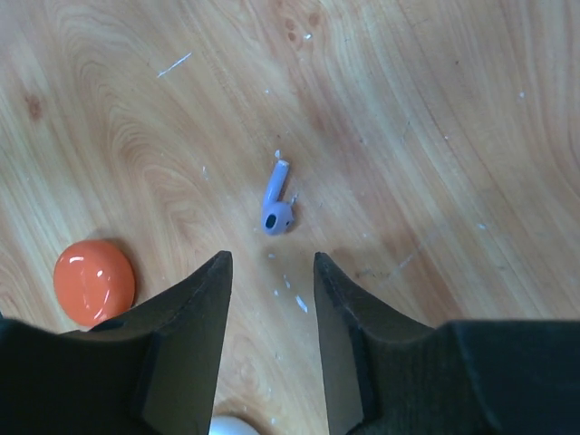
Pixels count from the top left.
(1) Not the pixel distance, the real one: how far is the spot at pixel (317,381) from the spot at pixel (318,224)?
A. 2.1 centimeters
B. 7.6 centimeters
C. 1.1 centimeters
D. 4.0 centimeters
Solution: B. 7.6 centimeters
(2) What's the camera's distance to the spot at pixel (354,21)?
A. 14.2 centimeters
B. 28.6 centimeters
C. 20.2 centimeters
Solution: A. 14.2 centimeters
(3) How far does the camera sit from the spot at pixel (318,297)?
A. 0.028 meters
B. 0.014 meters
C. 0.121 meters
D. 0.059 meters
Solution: C. 0.121 meters
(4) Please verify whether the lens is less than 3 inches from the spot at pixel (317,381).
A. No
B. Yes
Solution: A. No
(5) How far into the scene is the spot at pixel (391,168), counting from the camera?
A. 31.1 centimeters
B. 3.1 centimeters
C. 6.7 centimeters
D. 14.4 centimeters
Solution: D. 14.4 centimeters
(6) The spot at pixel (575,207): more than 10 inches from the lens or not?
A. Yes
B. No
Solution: B. No
